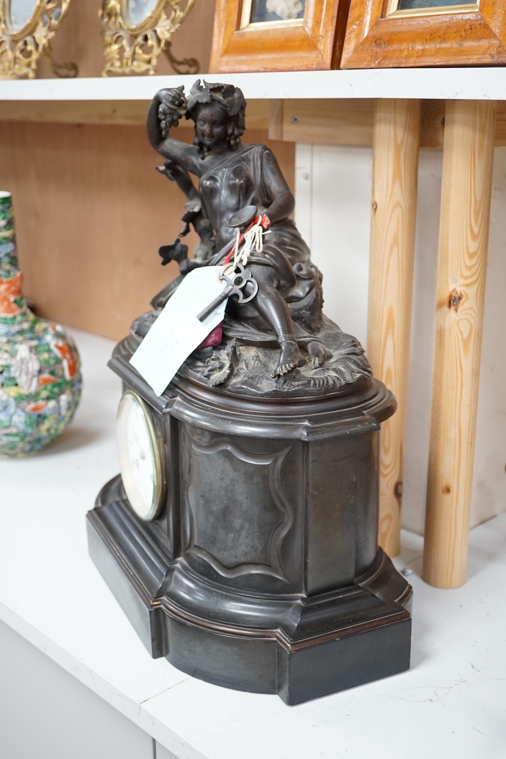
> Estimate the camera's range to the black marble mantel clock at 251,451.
92.0 centimeters
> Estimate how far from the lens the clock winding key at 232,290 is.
94.5 centimeters
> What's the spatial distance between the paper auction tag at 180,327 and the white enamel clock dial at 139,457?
13.4 centimeters
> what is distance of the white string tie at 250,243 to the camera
96.3 centimeters
